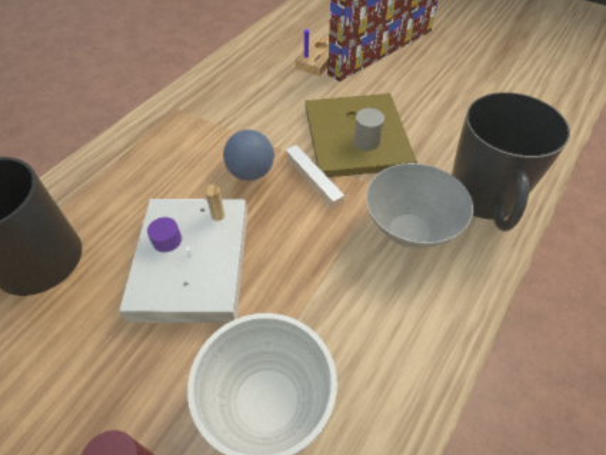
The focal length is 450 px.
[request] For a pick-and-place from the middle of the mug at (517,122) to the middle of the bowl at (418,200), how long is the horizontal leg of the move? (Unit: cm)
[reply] 10.6
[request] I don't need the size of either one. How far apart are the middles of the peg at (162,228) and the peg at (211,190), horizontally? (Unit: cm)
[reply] 5.6
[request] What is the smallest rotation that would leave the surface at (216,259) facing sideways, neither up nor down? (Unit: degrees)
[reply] 90
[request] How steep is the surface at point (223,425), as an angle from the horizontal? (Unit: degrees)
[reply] 55
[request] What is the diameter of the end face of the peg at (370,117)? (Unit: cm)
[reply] 3.2
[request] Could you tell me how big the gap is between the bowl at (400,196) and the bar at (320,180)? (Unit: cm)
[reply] 4.0
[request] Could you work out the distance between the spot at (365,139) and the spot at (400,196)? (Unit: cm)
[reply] 8.7
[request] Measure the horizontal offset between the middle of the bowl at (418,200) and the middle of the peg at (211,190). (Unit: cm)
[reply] 19.7
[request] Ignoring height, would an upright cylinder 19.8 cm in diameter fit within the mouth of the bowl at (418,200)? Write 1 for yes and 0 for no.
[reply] 0
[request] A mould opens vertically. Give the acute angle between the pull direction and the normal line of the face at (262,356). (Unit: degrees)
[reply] 48
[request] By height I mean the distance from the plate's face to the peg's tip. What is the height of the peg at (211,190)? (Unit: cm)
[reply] 3.8
